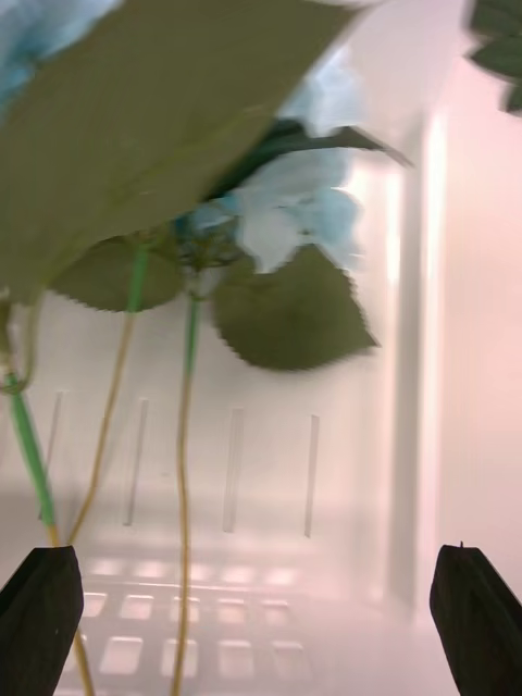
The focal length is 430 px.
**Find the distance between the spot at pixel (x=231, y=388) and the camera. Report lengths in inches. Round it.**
about 11 inches

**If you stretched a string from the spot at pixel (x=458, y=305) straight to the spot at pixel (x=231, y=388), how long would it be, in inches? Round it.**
about 7 inches

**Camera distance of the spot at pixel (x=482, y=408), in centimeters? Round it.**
about 30 centimeters

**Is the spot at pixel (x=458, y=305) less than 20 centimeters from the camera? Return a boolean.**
false

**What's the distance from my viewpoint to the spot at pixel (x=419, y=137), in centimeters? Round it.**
about 33 centimeters

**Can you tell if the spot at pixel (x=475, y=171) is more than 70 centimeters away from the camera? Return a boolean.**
false

